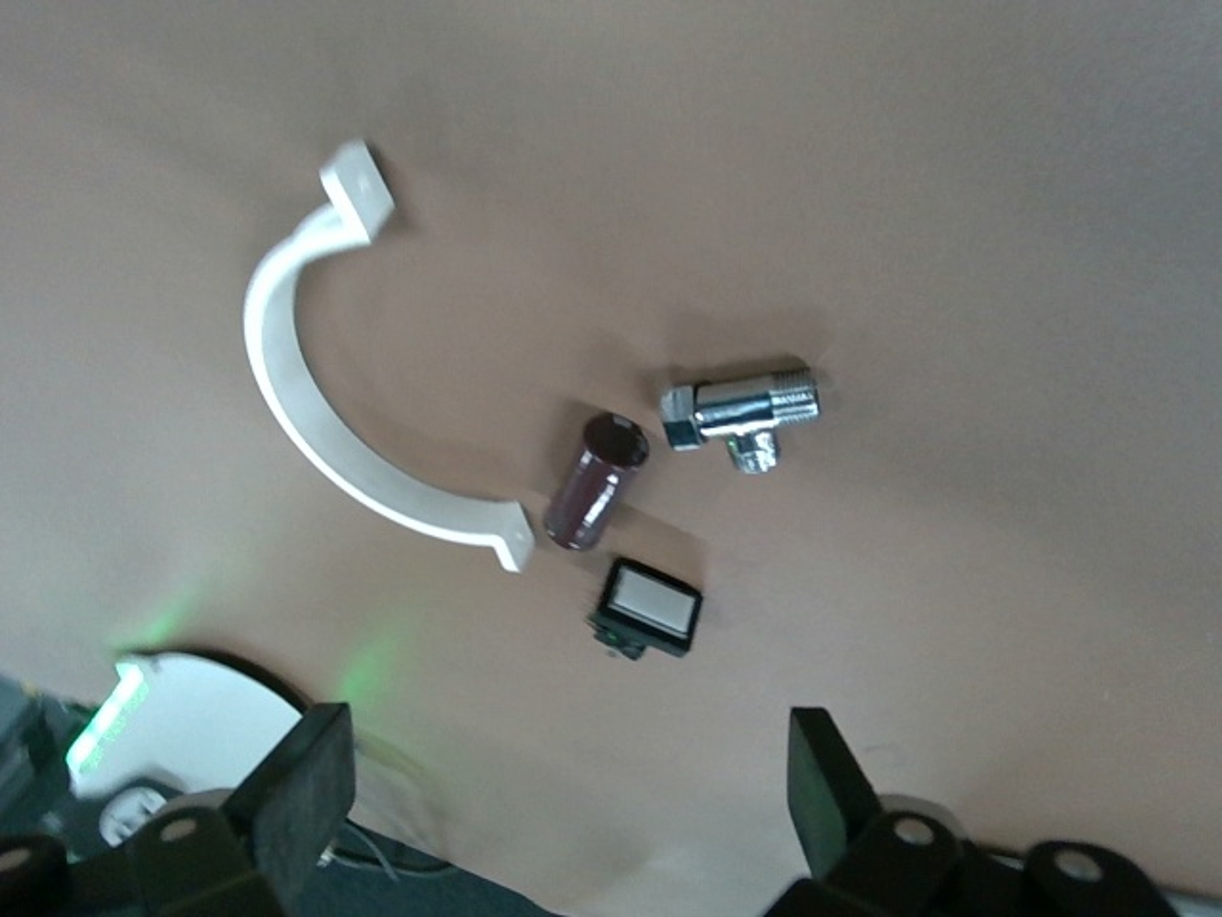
Were the white curved bracket and the dark cylinder at [594, 480] swapped, would the camera then see the dark cylinder at [594, 480] to the right or left of the white curved bracket? -> left
If the gripper were lined up over the white curved bracket but meant to reach the dark cylinder at [594, 480], which way should it shift in the image, right or left? -> right
